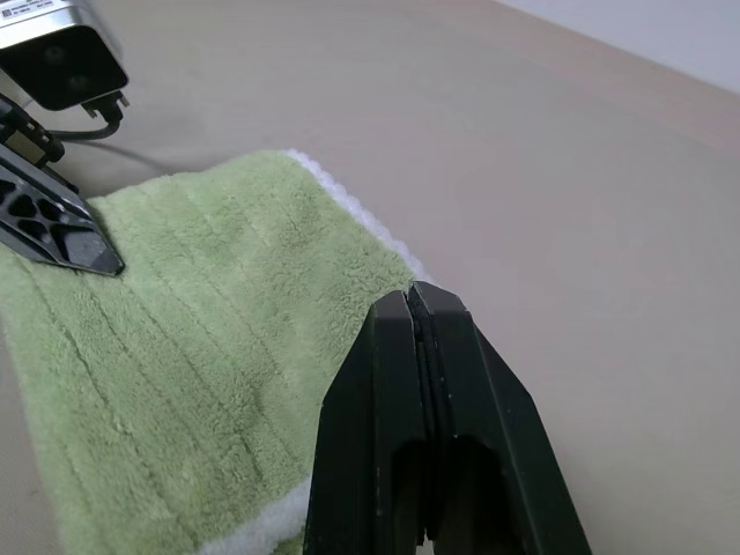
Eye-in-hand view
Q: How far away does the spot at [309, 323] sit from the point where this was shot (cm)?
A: Approximately 12.5 cm.
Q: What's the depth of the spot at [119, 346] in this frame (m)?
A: Approximately 0.120 m.
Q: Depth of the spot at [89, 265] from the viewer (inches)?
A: Approximately 5.9 in.
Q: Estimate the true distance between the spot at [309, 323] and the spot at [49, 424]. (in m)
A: Approximately 0.066 m.
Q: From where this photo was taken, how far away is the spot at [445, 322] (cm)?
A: Approximately 7.5 cm.
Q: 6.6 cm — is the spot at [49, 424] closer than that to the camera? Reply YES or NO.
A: NO.
